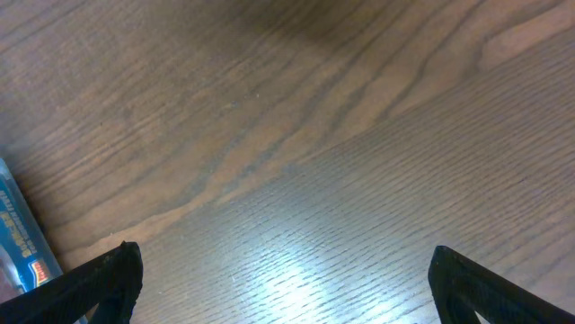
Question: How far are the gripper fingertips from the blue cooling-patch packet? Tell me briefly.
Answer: The distance separating the blue cooling-patch packet from the fingertips is 25.7 cm.

